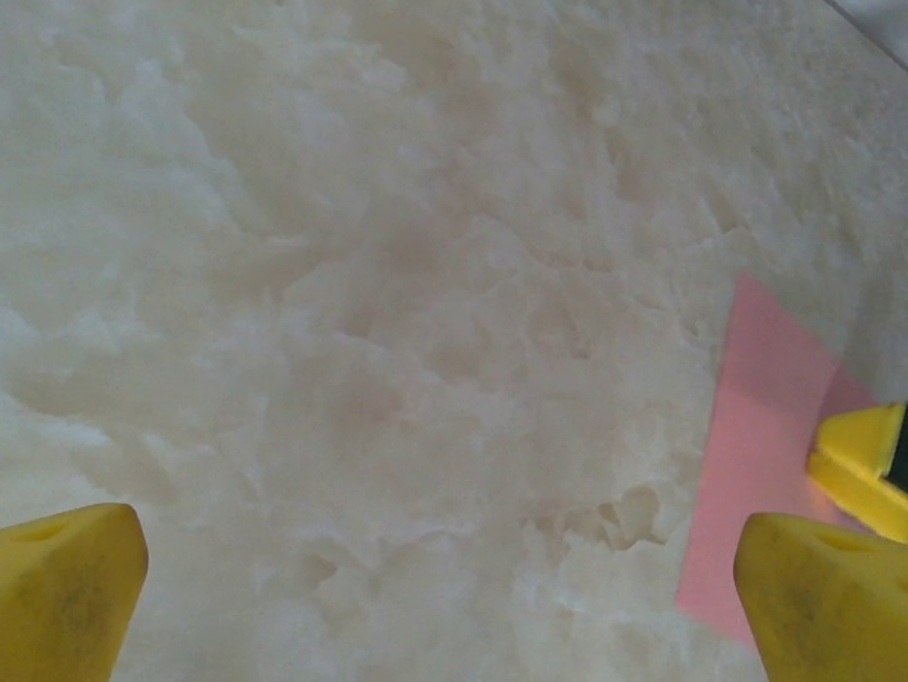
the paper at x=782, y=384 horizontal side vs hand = right
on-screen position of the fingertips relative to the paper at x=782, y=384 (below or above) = below
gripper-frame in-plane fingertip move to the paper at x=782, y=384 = 21 centimetres to the right / 12 centimetres down
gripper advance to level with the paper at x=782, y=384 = 24 centimetres
